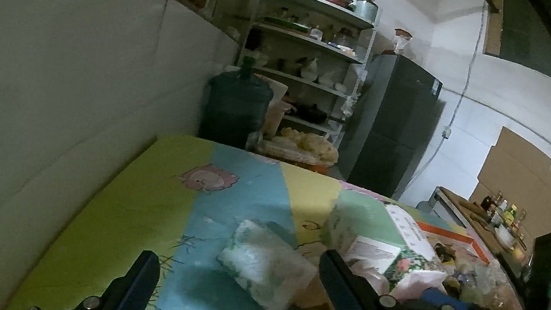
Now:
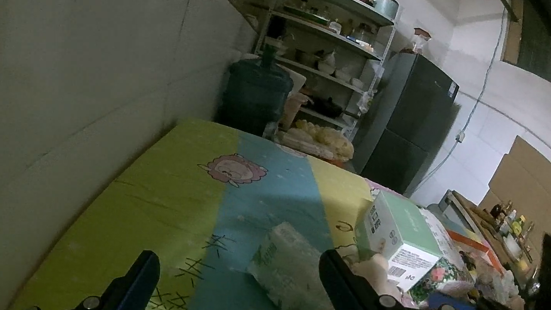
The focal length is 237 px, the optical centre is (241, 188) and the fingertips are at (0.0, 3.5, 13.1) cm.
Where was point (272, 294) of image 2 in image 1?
[238, 285]
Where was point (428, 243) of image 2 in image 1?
[391, 235]
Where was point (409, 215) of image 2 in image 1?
[370, 210]
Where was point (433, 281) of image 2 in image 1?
[399, 272]
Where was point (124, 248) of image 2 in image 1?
[106, 249]
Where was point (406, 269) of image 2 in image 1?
[366, 260]
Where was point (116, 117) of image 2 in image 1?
[97, 138]
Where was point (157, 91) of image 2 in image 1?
[138, 110]
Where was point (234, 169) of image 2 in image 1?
[206, 178]
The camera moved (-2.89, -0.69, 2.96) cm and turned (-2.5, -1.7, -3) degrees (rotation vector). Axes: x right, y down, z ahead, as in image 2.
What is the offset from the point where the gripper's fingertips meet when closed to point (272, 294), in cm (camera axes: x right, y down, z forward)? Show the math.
Match in image 1: (238, 285)
Lens distortion: too large to triangulate
Depth: about 16.1 cm
Right of the camera: about 2.3 cm
Down from the camera: about 7.8 cm
From the fingertips = (right, down, depth) - fingertips = (2.3, 7.8, 16.1) - (0.0, 3.5, 13.1) = (2.3, 4.3, 3.0) cm
Between the fingers? no
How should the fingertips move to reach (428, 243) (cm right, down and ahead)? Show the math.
Match in image 1: (391, 235)
Lens distortion: too large to triangulate
Depth: about 17.5 cm
Right of the camera: about 18.4 cm
Down from the camera: about 5.4 cm
From the fingertips = (right, down, depth) - fingertips = (18.4, 5.4, 17.5) - (0.0, 3.5, 13.1) = (18.4, 1.9, 4.4) cm
Between the fingers? no
